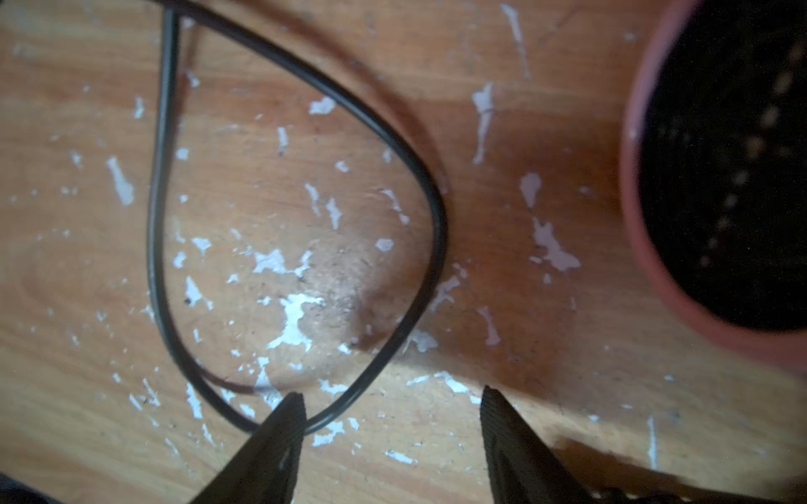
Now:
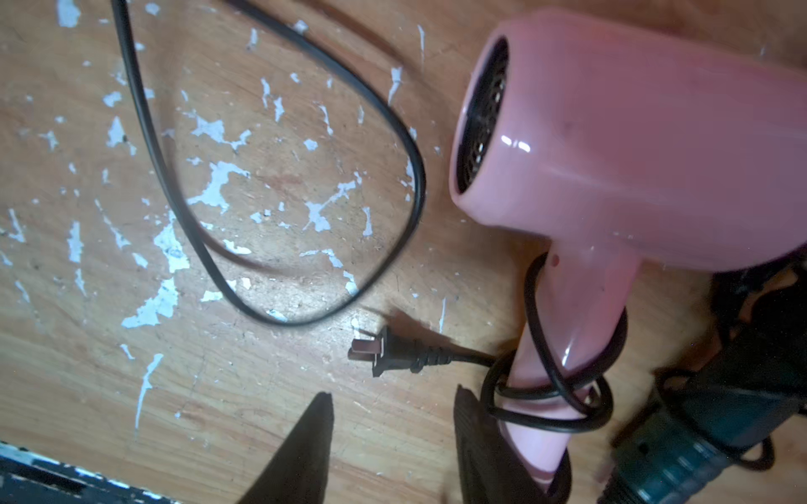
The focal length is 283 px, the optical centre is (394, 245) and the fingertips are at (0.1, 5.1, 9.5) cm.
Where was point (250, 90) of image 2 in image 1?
[297, 203]
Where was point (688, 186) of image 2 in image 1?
out of view
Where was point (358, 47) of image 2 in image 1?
[414, 87]
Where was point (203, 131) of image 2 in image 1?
[263, 266]
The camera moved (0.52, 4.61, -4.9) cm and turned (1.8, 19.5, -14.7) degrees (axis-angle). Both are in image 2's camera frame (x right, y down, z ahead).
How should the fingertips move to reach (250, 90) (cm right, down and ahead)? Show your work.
In image 1: (297, 203)
Lens distortion: small, but non-square pixels can throw off triangulation
Depth ≈ 14.0 cm
Right of the camera ≈ -7.1 cm
Down from the camera ≈ -7.2 cm
From the fingertips = (right, down, depth) − fingertips = (-7.1, -7.2, 14.0) − (0.1, 5.1, 9.5) = (-7.2, -12.3, 4.5) cm
Between the fingers? no
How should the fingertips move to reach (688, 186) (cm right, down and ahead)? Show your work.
In image 1: out of view, so can't triangulate
Depth ≈ 8.9 cm
Right of the camera ≈ 9.3 cm
Down from the camera ≈ -1.7 cm
From the fingertips = (right, down, depth) − fingertips = (9.3, -1.7, 8.9) − (0.1, 5.1, 9.5) = (9.2, -6.8, -0.6) cm
Between the fingers? no
